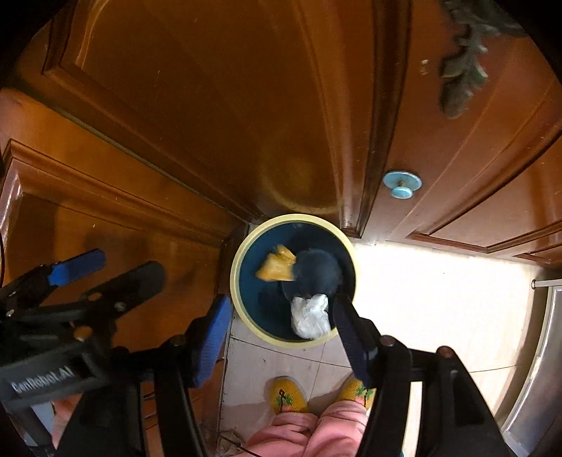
What's the 3D distance the surface at [133, 261] to the surface at [444, 144]?
[A] 386 mm [B] 254 mm
A
Looking at this photo, is the surface at [294, 111] farther from the camera than the surface at [317, 367]?
[A] No [B] Yes
A
Which is the closer of the two, the surface at [224, 107] or the surface at [375, 375]?
[A] the surface at [224, 107] [B] the surface at [375, 375]
B
Of the surface at [214, 294] and the surface at [444, 144], which has the smaller depth?
[A] the surface at [444, 144] [B] the surface at [214, 294]
A
Could you check if the surface at [133, 261] is closer to the camera than 200 mm?
[A] Yes [B] No
B
